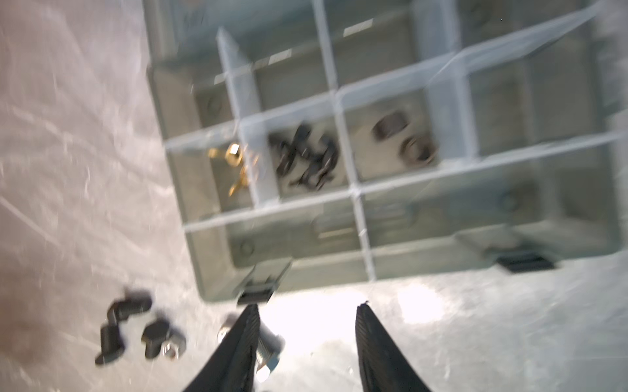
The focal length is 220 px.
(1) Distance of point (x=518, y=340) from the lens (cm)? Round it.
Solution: 19cm or so.
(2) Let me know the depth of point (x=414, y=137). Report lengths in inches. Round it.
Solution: Point (x=414, y=137) sits about 8in away.
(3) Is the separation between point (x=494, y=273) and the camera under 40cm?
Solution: yes
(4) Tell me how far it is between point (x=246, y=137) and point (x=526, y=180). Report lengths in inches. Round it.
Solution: roughly 9in
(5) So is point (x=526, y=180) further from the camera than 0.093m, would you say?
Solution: yes
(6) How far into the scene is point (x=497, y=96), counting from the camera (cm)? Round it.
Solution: It's roughly 18cm from the lens.
